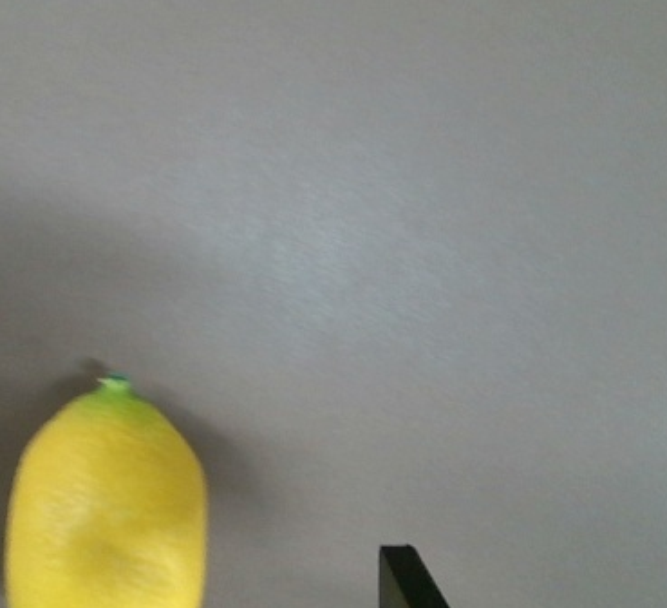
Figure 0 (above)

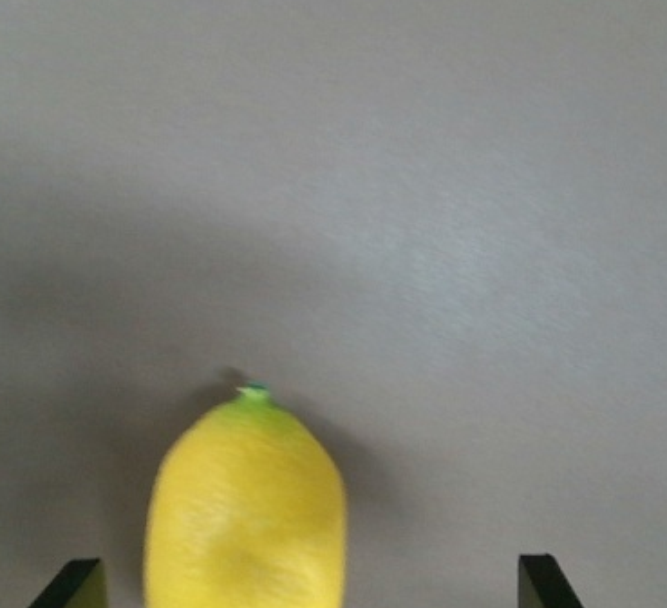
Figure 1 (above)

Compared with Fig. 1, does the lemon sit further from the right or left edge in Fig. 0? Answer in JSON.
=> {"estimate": "right"}
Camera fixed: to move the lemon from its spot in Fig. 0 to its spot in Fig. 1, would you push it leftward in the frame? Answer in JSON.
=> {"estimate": "no"}
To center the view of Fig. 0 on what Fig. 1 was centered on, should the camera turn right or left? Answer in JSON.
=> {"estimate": "left"}
